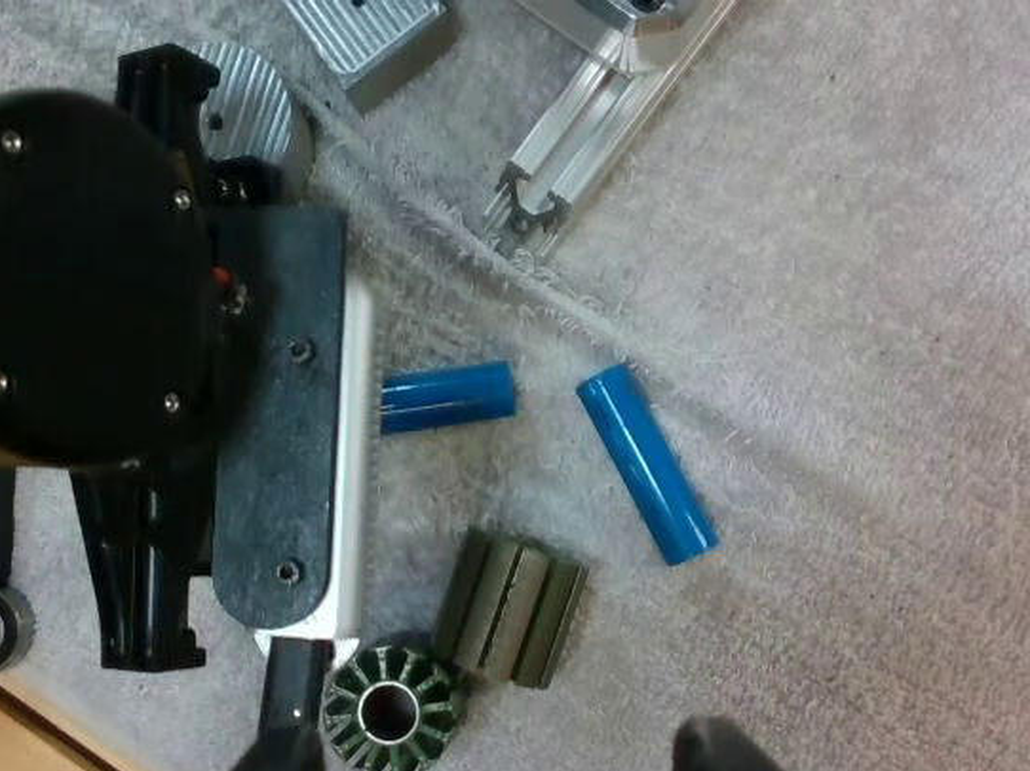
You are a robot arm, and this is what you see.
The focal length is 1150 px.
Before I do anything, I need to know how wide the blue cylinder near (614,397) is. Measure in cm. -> 1.6 cm
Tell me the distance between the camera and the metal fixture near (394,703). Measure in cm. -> 34.6 cm
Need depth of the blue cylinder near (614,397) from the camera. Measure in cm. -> 36.1 cm
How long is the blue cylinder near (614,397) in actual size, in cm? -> 6.3 cm
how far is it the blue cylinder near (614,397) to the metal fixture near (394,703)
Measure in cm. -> 11.6 cm
